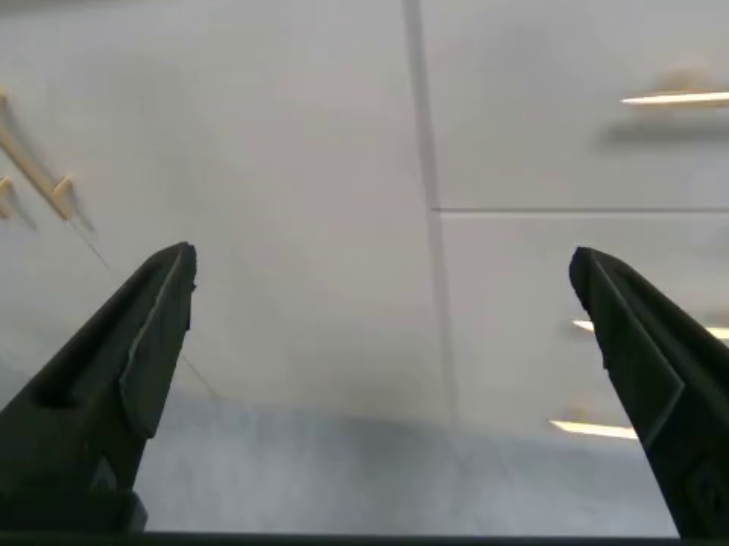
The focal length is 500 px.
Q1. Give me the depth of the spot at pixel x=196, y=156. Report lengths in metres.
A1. 0.434 metres

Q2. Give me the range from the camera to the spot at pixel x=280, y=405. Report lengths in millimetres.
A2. 814 millimetres

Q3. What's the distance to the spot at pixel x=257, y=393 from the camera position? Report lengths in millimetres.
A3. 795 millimetres

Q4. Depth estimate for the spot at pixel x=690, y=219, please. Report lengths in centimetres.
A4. 38.9 centimetres

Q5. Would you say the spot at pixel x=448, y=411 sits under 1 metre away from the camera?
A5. yes

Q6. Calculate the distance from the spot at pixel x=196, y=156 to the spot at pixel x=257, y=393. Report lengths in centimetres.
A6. 46.8 centimetres

